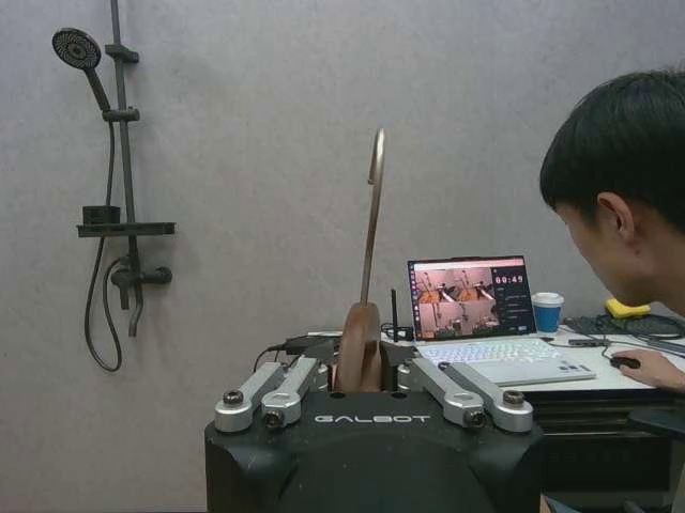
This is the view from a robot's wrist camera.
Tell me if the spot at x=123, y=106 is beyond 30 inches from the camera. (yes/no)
yes
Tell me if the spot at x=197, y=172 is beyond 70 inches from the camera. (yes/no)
no
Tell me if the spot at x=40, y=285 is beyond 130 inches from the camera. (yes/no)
no
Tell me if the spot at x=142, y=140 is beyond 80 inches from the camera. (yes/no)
no
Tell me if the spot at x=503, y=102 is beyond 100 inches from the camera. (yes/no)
no
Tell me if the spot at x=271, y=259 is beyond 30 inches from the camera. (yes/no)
yes
